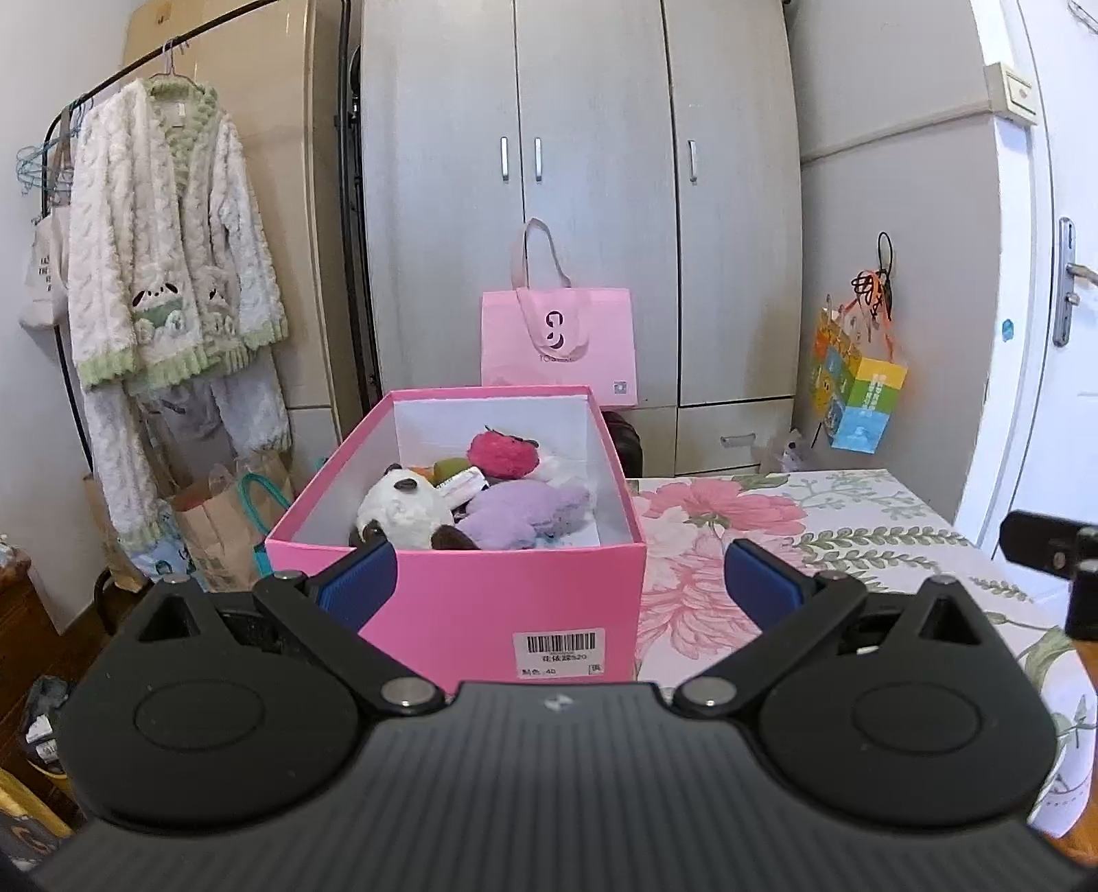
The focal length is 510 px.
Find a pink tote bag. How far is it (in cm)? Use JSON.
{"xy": [562, 335], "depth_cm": 103.5}
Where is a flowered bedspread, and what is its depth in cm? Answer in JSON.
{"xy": [859, 525], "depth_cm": 43.0}
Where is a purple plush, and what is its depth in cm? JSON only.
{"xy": [508, 515], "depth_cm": 38.1}
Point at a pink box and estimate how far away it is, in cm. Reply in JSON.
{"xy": [463, 615], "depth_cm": 24.9}
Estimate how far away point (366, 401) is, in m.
1.238
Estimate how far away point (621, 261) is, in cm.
110.0
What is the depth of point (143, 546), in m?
0.746
